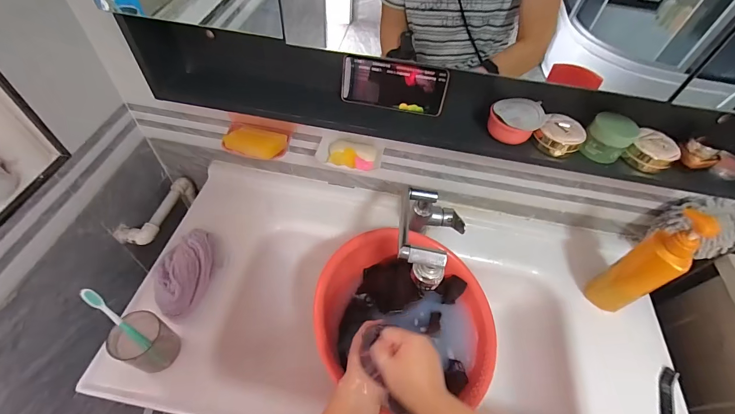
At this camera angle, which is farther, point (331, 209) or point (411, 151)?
point (331, 209)

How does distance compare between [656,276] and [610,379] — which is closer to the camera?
[656,276]

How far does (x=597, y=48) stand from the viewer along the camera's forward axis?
2.23m

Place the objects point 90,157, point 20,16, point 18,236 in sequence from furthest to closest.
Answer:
point 90,157
point 18,236
point 20,16

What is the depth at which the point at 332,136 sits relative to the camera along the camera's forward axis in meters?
0.70

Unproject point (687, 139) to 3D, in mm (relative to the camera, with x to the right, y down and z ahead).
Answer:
(490, -103, 521)

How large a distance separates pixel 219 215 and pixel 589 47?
257.2 cm

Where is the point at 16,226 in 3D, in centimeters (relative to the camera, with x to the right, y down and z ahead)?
(-63.1, 3.5, 61.1)

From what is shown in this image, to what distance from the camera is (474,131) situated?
0.59 meters

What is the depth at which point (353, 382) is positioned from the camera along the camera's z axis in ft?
1.40

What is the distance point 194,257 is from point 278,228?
0.19 metres

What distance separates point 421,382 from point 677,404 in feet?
1.75

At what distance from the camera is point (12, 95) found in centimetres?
54.4

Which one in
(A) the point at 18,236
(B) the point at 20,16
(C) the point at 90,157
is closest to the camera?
(B) the point at 20,16

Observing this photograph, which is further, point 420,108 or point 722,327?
point 722,327

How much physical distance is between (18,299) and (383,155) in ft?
2.42

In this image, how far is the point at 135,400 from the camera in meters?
0.59

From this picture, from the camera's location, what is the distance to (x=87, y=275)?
2.524 feet

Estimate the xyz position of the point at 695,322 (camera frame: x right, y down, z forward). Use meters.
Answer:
(0.654, 0.231, 0.678)

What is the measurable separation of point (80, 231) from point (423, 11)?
928 millimetres

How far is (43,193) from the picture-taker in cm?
64.4

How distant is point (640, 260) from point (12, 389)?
3.859 feet

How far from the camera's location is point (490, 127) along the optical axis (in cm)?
54.3
